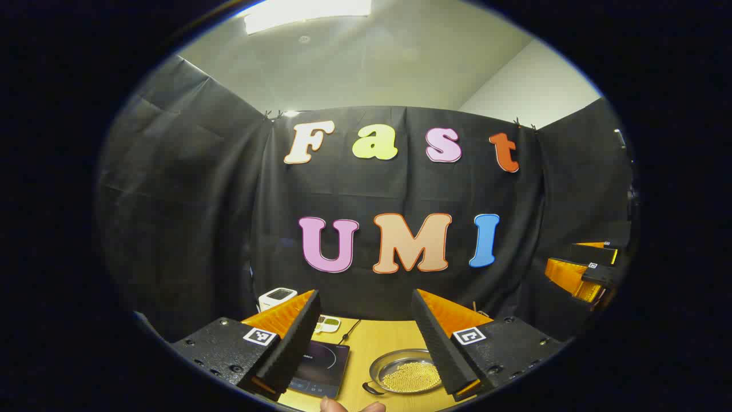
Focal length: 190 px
Say the depth of the white box-shaped appliance at 277,298.
[A] 1050 millimetres
[B] 404 millimetres
[C] 651 millimetres
-> C
Say the depth of the spot at pixel 428,295.
[A] 126 millimetres
[B] 183 millimetres
[C] 267 millimetres
-> A
Say the depth of the table at 372,344.
[A] 543 millimetres
[B] 287 millimetres
-> A
Say the depth of the spot at pixel 308,244.
[A] 821 millimetres
[B] 1471 millimetres
[C] 255 millimetres
[D] 458 millimetres
-> A
Say the depth of the spot at pixel 501,143.
[A] 1507 millimetres
[B] 3078 millimetres
[C] 737 millimetres
-> C
